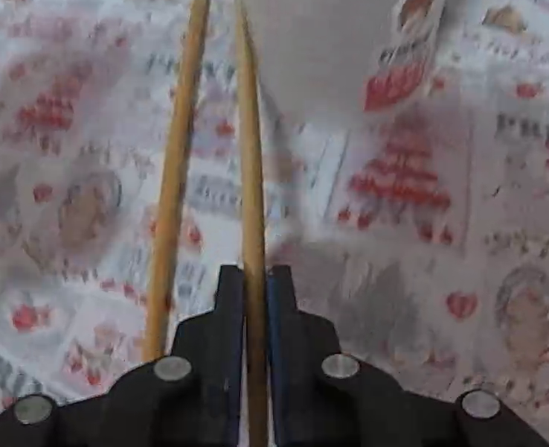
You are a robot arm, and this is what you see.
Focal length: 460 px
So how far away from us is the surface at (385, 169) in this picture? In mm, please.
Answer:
175 mm
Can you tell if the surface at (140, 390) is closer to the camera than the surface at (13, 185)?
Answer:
Yes
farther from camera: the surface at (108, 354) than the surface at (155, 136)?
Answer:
No
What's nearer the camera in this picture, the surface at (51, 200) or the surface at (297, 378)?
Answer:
The surface at (297, 378)
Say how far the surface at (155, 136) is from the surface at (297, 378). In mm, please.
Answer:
142 mm
